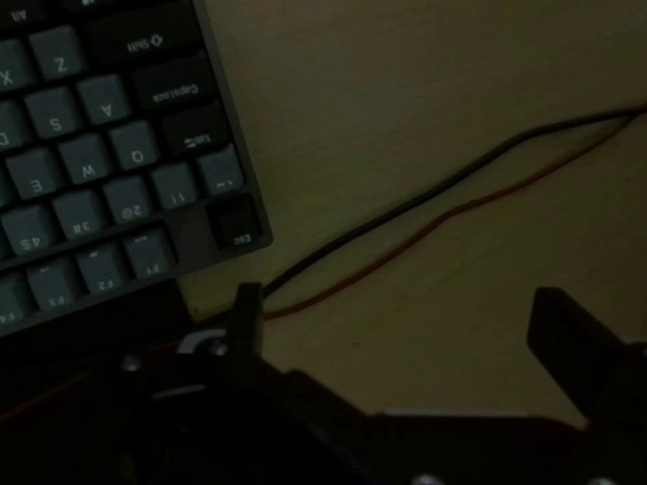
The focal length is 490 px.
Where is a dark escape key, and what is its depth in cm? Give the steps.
Pixel: (235, 222)
Endpoints: (227, 198), (242, 248)
Apparent size = √((242 - 227)² + (248 - 198)²) = 52 px
Physical size ≈ 2.3 cm
Depth = focal length · physical size / apparent size = 490 · 2.3 / 52 = 21.7 cm
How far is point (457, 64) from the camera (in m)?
0.25
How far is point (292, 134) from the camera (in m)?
0.24
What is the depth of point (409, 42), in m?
0.24
